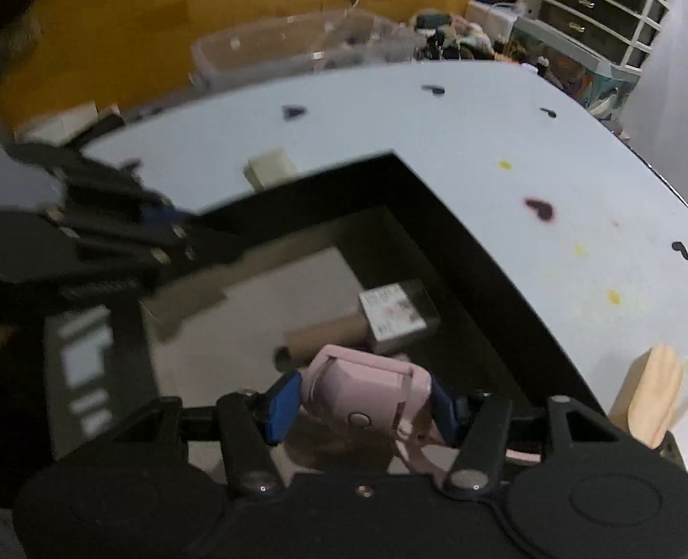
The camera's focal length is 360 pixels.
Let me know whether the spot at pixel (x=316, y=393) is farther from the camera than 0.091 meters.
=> yes
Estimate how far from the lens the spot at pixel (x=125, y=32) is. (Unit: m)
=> 0.632 meters
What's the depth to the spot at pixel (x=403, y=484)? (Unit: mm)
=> 54 millimeters
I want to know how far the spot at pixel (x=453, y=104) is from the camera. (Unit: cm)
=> 38.0 centimeters
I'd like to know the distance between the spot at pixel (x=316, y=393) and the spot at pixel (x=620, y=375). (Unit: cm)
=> 21.7 centimeters
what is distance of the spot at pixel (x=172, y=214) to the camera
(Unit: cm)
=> 16.6 centimeters
